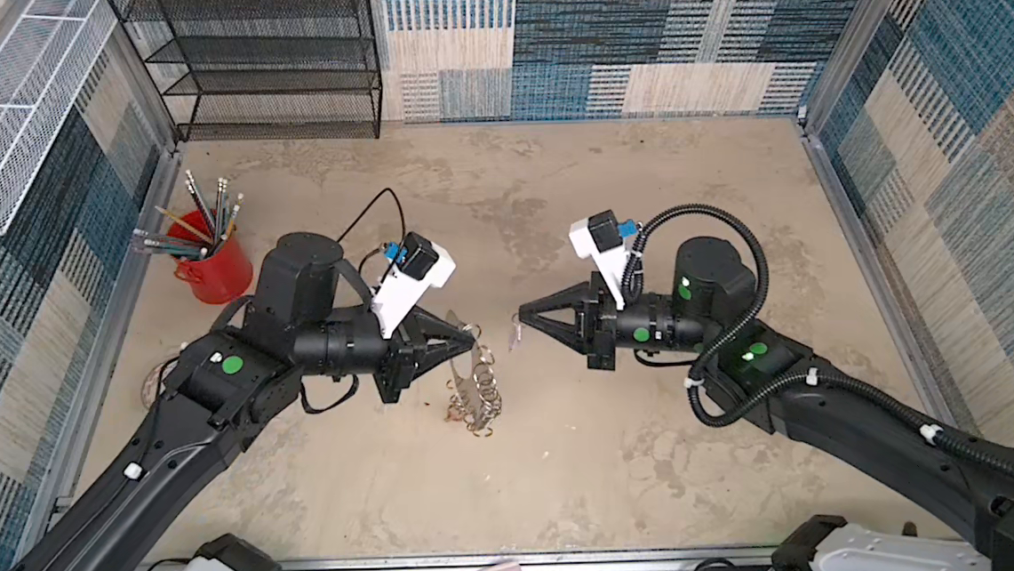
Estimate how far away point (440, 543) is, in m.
0.798
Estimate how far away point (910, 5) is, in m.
0.999
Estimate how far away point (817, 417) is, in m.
0.551
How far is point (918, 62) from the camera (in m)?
0.983
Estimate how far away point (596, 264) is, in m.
0.665
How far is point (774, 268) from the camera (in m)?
1.044
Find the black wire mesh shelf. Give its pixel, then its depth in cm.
(275, 37), 111.5 cm
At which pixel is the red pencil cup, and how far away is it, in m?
(215, 270), 0.938 m
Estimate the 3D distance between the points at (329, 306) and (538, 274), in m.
0.507
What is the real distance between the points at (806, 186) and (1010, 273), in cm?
34.8
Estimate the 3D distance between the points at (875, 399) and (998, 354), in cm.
46.2
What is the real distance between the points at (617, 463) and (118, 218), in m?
0.856
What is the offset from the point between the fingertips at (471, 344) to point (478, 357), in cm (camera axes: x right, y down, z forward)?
0.7, 1.1, -1.0
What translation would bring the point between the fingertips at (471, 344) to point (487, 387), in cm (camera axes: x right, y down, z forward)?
1.6, 4.3, -0.2
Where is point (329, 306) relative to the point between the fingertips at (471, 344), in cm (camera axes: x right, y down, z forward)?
-12.3, -5.6, -10.1
